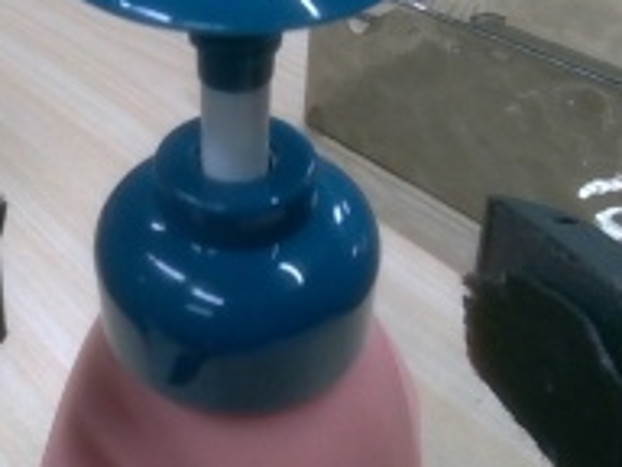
What's the extra depth of point (552, 27) beyond point (244, 390)?
a: 51.2 cm b: 29.6 cm c: 17.1 cm d: 9.9 cm
b: 29.6 cm
From the camera's point of view, is point (351, 465) or point (390, 95) farther away?
a: point (390, 95) b: point (351, 465)
a: point (390, 95)
Depth reading at point (238, 449)?
a: 9.4 cm b: 2.4 cm c: 6.0 cm d: 3.8 cm
a: 9.4 cm
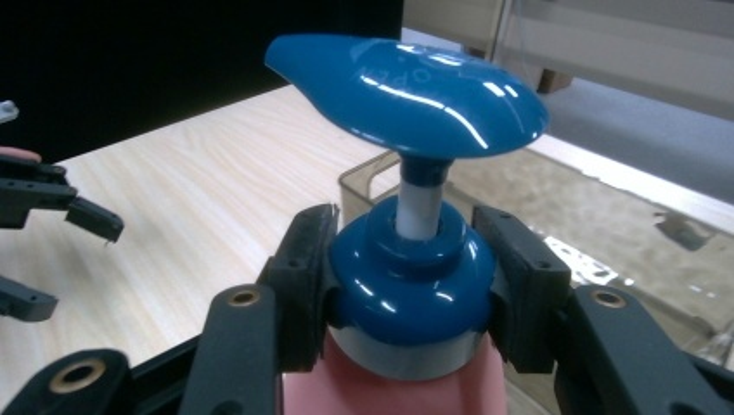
What's the extra depth of point (641, 59) beyond point (104, 279)?
a: 152.1 cm b: 95.3 cm
b: 95.3 cm
From the camera's point of view, is point (641, 139) or point (712, 287) farther away?
a: point (641, 139) b: point (712, 287)
a: point (641, 139)
Depth reading at point (49, 215)?
a: 54.7 cm b: 37.2 cm
b: 37.2 cm
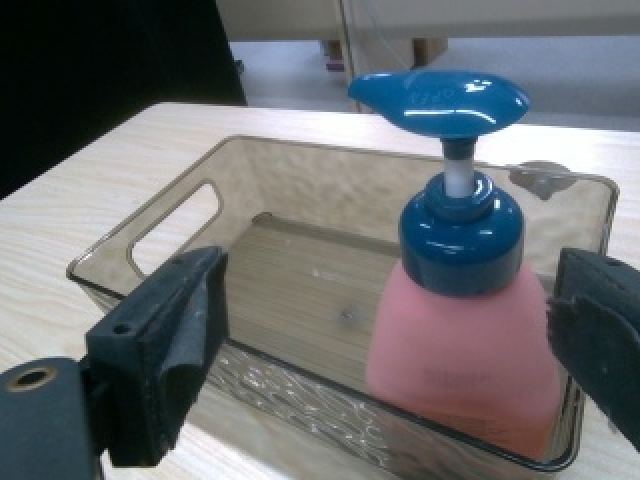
From the camera's point of view, is the bottle at (469, 339) or point (443, 459) farther away?
a: the bottle at (469, 339) b: point (443, 459)
b: point (443, 459)
Depth reading at point (553, 87)?
a: 166.9 cm b: 352.2 cm
a: 166.9 cm
